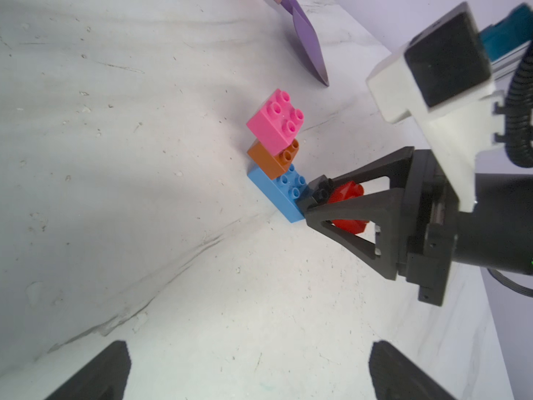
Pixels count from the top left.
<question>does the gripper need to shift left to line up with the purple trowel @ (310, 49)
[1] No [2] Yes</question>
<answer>[1]</answer>
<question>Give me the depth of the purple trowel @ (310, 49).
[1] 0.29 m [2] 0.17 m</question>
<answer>[1]</answer>
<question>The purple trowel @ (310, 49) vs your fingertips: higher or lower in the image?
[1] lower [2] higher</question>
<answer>[2]</answer>
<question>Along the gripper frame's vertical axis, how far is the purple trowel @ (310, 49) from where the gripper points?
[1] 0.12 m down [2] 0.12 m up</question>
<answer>[2]</answer>
